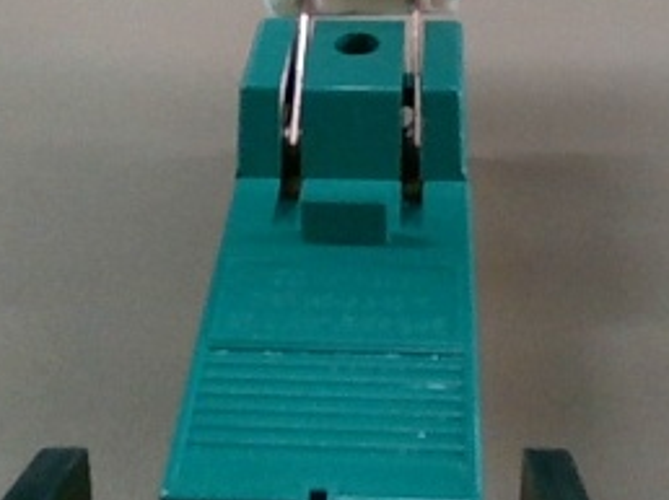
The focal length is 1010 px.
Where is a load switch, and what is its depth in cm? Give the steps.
Pixel: (328, 356)
Edge pixels: (213, 270), (475, 270)
Apparent size = 475 - 213 = 262 px
Actual size ~ 4.3 cm
Depth = focal length * actual size / apparent size = 1010 * 4.3 / 262 = 16.6 cm
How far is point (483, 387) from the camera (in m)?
0.18
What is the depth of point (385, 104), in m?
0.18
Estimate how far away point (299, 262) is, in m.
0.17
